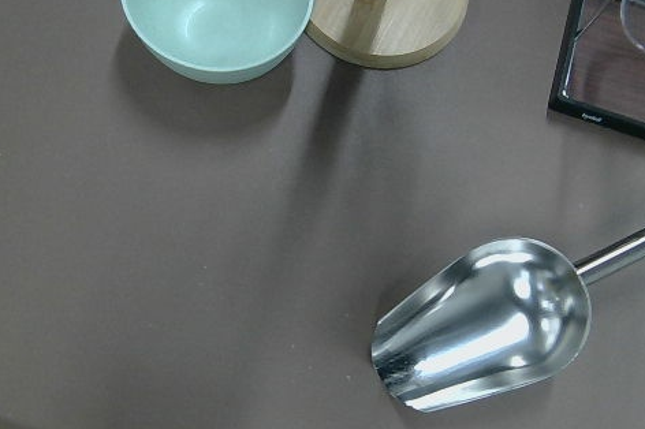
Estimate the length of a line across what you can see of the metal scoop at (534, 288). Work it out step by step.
Actual size ≈ 9.1 cm
Endpoints: (517, 237), (561, 368)
Apparent size = √((561 - 517)² + (368 - 237)²) = 138 px
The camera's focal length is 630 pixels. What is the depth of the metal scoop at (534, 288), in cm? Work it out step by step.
Distance = focal length × actual size / apparent size = 630 × 9.1 / 138 = 41.5 cm
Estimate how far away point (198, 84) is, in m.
0.48
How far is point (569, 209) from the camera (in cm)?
48.6
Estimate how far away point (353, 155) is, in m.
0.48
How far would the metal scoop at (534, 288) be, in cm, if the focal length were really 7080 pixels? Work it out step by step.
Distance = focal length × actual size / apparent size = 7080 × 9.1 / 138 = 466.9 cm
